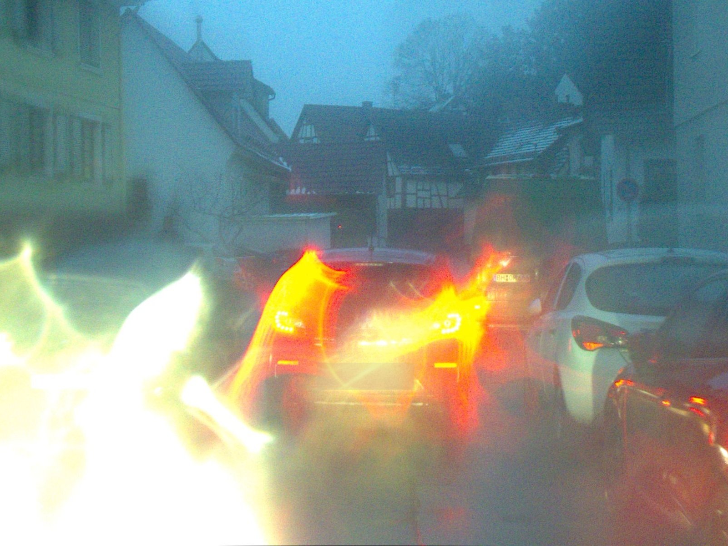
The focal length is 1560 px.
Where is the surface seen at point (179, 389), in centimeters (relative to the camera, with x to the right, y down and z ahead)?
(-158, 99, 1325)

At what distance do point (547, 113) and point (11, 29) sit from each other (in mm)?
13598

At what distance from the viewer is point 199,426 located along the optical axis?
13.1 meters

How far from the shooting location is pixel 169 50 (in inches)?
2210

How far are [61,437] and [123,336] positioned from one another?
3.20 feet

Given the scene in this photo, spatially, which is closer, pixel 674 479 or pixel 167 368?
pixel 674 479

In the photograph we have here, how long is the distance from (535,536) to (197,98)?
4902cm

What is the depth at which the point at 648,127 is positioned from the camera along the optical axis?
38257mm

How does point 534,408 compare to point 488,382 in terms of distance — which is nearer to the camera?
point 534,408

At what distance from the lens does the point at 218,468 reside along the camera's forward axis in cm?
1302

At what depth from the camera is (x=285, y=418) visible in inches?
458

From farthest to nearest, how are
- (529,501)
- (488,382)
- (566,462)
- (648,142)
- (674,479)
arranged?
(648,142) → (488,382) → (566,462) → (529,501) → (674,479)

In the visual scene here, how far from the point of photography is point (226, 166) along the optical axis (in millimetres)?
56109

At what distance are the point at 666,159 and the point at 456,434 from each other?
34.3m

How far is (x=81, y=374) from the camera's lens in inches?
516

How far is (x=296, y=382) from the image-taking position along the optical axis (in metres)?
11.7

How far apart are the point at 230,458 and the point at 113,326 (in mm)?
2291

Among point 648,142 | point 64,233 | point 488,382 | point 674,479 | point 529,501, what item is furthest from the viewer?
point 648,142

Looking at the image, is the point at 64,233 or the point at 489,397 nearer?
the point at 489,397

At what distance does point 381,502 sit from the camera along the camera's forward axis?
11.6 m

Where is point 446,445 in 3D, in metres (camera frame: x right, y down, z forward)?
(0.61, 1.27, 11.55)

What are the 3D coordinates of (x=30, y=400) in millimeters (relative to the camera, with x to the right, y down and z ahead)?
(-2798, 1063, 13049)

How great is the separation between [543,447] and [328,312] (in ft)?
6.14
